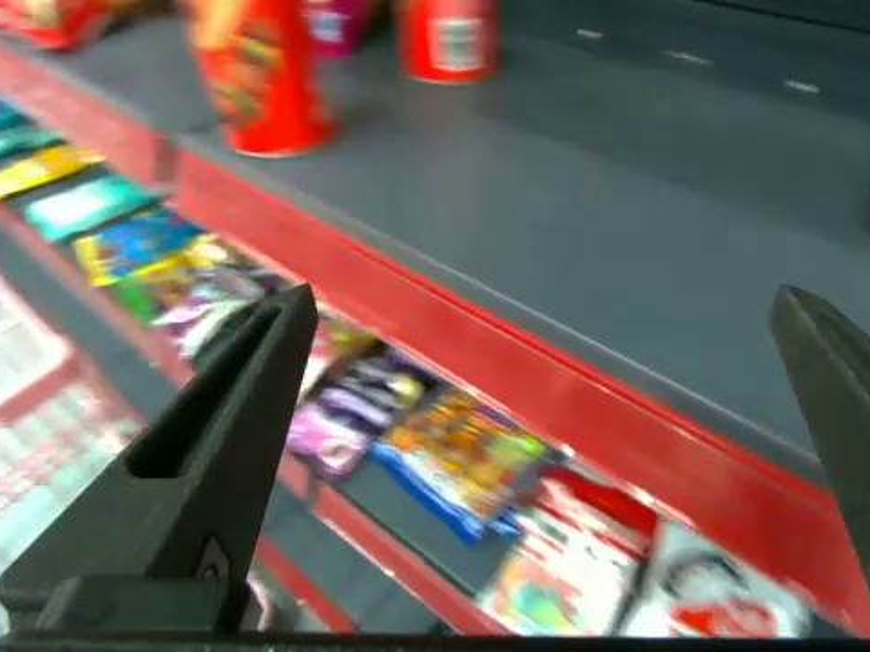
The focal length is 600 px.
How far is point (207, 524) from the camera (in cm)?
7.9
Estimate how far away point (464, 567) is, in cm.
60.4
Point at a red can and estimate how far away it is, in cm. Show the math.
Position in the image: (249, 35)
Edge pixels: (209, 87), (312, 59)
Apparent span = sqrt((312 - 209)^2 + (87 - 59)^2) = 107 px
Real span: about 5.8 cm
Depth = focal length * real span / apparent span = 600 * 5.8 / 107 = 32.5 cm
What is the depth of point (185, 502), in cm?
7.4
